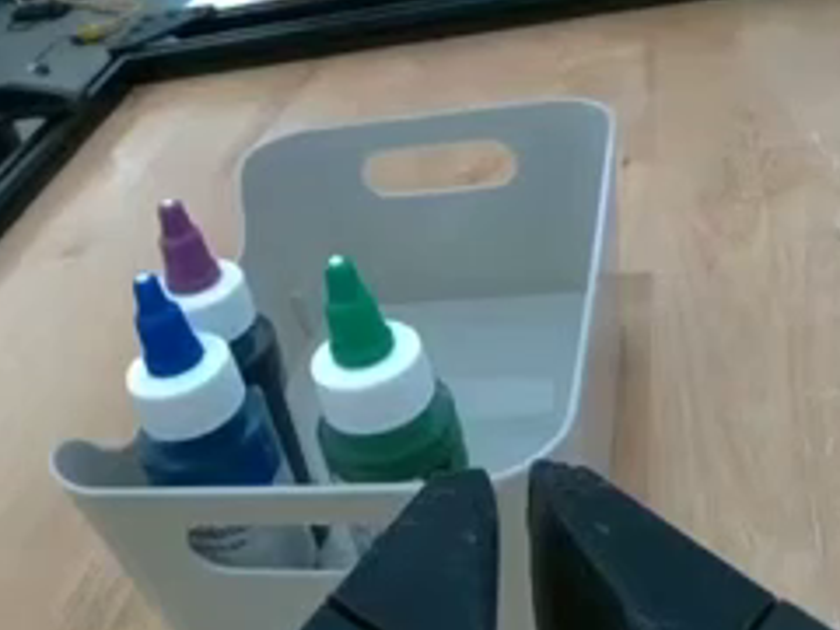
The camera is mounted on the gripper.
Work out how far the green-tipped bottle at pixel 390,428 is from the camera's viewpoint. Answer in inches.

Around 10.4 in.

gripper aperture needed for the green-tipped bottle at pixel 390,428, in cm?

2.7 cm or so.

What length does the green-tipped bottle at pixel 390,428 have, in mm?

50 mm.

